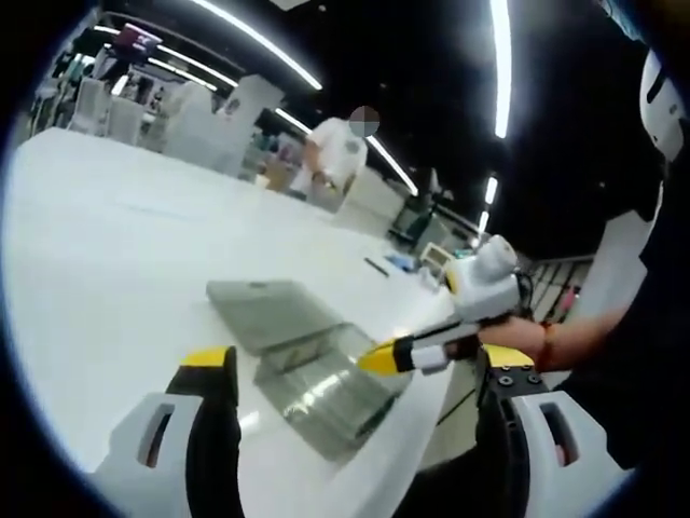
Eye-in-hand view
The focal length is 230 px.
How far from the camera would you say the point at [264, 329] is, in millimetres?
Estimated at 234 mm.

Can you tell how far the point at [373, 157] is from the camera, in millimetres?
Around 4625 mm.

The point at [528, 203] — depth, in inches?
I'd say 140.5 in.

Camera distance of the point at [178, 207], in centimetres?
Its depth is about 39.9 cm.

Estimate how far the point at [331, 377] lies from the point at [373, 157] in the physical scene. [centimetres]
It comes to 490.1 cm.

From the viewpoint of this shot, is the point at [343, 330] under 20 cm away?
no

